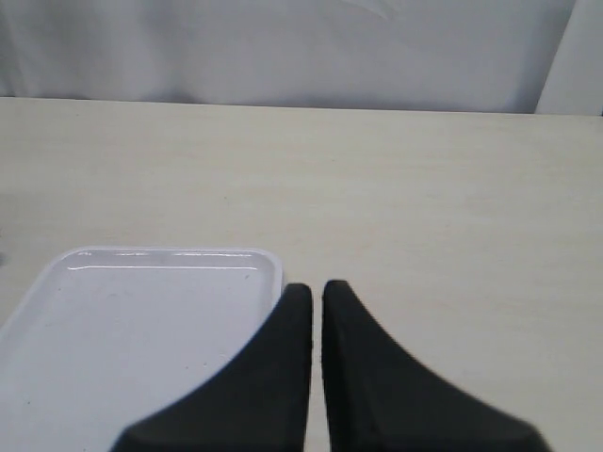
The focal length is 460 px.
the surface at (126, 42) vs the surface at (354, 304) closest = surface at (354, 304)
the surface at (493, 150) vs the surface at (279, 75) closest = surface at (493, 150)
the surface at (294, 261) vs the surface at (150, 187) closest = surface at (294, 261)
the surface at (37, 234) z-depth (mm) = 448
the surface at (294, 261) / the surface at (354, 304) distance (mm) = 320
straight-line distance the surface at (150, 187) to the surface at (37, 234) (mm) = 119
